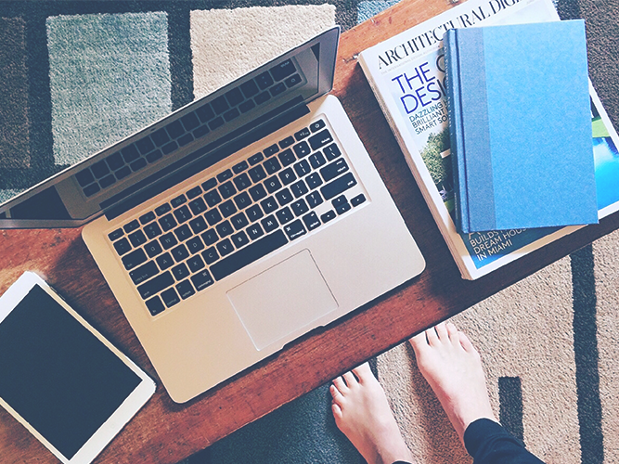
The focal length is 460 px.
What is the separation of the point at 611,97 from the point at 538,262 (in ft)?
2.09

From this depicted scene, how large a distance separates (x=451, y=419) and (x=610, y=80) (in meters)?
0.82

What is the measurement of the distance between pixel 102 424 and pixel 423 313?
0.45 m

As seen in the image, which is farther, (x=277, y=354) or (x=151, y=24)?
(x=151, y=24)

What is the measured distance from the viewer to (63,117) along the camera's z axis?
105 cm

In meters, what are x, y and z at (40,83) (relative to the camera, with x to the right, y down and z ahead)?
(-0.62, -0.34, 1.06)

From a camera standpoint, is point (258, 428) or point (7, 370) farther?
point (258, 428)

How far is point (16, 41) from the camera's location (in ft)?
3.45

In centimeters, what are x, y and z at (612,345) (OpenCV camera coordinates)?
(69, 26, 104)

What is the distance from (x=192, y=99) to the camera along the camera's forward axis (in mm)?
1042

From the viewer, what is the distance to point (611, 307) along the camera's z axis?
1043 mm

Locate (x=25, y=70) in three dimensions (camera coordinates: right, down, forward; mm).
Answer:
(-648, -367, 1053)

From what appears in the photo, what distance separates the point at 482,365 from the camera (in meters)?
1.05

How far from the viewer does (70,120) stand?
105 cm

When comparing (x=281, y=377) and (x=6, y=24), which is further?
(x=6, y=24)

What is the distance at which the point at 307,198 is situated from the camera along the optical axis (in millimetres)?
589

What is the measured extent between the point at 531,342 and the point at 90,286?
924mm

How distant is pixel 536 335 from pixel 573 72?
665mm

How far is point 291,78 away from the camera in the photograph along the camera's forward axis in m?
0.56

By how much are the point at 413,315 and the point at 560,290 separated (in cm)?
60

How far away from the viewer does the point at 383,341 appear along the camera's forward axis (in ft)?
2.04
